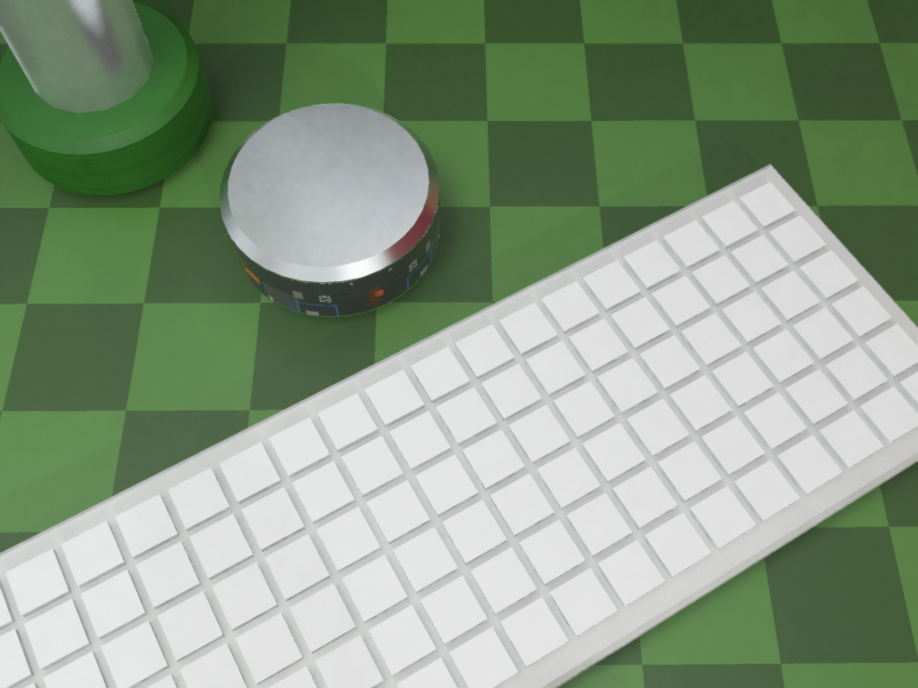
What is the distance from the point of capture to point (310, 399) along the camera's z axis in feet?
1.117

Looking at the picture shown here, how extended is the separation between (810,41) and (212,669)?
37.6 centimetres

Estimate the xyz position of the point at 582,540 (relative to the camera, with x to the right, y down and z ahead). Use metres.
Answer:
(0.042, 0.066, 0.315)

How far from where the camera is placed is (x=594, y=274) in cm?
36.2

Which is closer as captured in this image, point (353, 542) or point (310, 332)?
point (353, 542)

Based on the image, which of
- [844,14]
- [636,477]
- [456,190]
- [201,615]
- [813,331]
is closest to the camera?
[201,615]

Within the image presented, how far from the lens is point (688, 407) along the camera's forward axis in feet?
1.104

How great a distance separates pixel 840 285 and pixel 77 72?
0.303 metres

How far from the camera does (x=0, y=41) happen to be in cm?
43.7

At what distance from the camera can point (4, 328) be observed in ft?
1.208

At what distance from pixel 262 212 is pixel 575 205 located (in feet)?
0.432

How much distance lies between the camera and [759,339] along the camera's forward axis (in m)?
0.353

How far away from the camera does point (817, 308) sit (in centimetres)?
35.9

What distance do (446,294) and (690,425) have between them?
0.109 metres

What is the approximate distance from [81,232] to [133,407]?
0.086 metres

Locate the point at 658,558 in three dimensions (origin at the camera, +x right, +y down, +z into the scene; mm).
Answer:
(67, 72, 313)

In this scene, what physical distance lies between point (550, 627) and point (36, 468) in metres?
0.194

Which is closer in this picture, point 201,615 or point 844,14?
point 201,615

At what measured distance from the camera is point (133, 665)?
0.295 meters

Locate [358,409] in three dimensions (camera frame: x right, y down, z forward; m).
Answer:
(-0.036, 0.024, 0.335)

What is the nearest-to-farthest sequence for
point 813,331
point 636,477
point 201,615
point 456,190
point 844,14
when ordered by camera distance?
point 201,615 < point 636,477 < point 813,331 < point 456,190 < point 844,14

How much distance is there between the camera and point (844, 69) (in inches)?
17.05

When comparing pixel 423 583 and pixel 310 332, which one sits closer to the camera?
pixel 423 583
